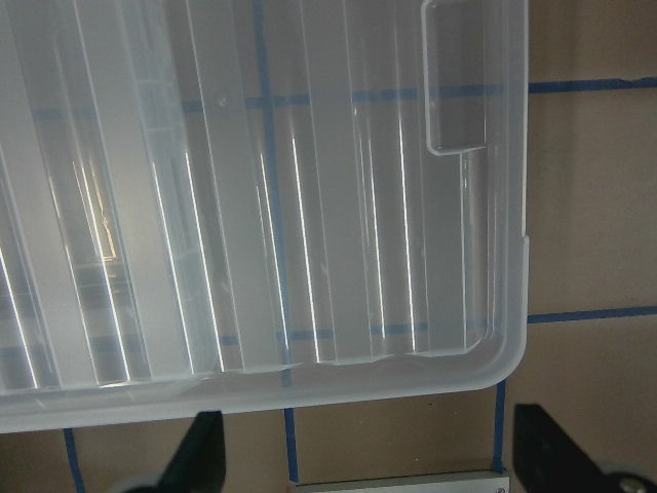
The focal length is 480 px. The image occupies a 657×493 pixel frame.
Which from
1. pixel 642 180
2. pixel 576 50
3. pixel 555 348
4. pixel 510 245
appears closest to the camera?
pixel 510 245

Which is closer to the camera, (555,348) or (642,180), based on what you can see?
(642,180)

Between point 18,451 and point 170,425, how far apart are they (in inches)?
6.87

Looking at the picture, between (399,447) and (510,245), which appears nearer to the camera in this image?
(510,245)

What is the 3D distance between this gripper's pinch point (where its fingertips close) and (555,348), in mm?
443

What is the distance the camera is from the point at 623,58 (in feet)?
1.477

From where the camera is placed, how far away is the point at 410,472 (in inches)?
22.21

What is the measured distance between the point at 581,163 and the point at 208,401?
412mm

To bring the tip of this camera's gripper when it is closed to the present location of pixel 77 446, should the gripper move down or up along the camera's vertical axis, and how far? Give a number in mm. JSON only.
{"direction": "down", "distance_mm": 166}

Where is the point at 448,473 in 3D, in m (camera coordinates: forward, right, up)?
(0.566, 0.139, -0.270)

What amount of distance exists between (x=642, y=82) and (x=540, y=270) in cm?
20.5

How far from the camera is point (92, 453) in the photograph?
53.7cm

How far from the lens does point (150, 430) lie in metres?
0.531

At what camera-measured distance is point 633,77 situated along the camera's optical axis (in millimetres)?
455

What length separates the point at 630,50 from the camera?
449 mm

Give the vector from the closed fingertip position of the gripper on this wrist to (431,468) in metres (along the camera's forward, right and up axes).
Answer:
(0.403, 0.108, -0.205)

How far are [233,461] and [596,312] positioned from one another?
1.441 feet

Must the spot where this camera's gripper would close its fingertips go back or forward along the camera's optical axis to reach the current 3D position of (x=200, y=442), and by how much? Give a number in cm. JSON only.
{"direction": "back", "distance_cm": 3.5}

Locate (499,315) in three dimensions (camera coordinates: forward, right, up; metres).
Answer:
(0.316, 0.112, -0.046)

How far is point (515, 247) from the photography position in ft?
0.934

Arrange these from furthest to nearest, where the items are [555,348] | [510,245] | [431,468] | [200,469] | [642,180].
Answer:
1. [431,468]
2. [555,348]
3. [642,180]
4. [510,245]
5. [200,469]

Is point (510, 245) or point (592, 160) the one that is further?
point (592, 160)

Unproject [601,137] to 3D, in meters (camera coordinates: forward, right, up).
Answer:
(0.469, 0.266, 0.108)

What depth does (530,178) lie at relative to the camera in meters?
0.477

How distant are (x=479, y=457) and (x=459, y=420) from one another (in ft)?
0.193

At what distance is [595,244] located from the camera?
19.63 inches

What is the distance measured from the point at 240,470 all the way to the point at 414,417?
210mm
